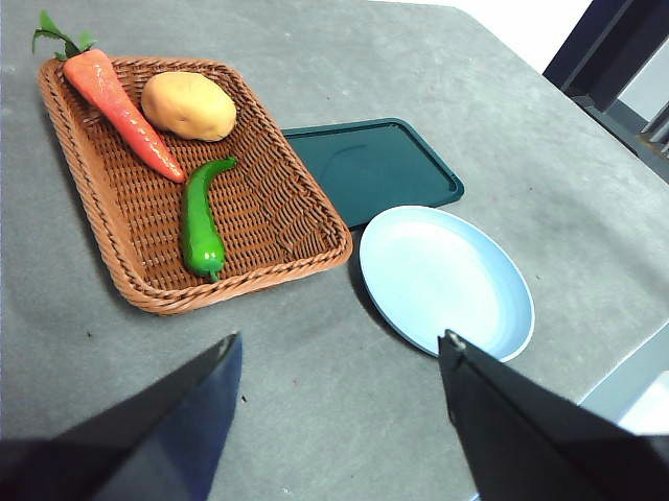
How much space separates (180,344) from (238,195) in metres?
0.17

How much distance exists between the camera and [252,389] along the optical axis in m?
0.37

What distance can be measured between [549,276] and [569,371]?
136 millimetres

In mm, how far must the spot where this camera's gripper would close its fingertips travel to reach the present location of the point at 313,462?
254

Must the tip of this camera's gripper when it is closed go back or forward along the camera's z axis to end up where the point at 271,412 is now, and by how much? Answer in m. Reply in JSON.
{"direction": "forward", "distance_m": 0.230}

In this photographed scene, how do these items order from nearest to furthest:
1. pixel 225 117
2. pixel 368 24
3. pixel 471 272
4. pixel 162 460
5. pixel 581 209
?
pixel 162 460, pixel 225 117, pixel 471 272, pixel 581 209, pixel 368 24

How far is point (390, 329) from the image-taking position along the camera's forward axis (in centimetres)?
45.4

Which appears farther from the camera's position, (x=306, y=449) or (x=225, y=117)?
(x=225, y=117)

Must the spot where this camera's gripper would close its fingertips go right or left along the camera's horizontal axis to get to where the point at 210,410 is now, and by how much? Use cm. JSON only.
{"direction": "left", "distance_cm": 2.9}

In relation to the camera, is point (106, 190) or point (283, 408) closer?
point (283, 408)

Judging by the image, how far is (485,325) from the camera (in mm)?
503

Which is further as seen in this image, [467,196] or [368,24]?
[368,24]

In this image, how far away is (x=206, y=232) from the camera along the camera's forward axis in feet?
1.29

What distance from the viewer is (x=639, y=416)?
0.50 m

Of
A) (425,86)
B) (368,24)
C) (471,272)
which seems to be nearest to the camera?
(471,272)

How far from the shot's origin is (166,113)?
46.1 centimetres

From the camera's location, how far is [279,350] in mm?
399

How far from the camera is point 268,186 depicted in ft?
1.57

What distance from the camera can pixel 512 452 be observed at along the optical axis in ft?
0.30

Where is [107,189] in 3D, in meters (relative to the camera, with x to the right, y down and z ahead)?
(-0.199, -0.052, 0.403)

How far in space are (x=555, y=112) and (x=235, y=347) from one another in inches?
38.60

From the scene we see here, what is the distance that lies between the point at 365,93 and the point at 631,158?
56.7 cm

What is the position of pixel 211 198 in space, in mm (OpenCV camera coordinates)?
(-127, -51, 460)

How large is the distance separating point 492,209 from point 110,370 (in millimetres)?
502

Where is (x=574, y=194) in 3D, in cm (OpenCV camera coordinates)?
(36.6, -9.0, 75.4)

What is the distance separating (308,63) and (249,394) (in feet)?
1.76

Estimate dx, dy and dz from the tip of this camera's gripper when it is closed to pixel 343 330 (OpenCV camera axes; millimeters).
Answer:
(1, 46, 301)
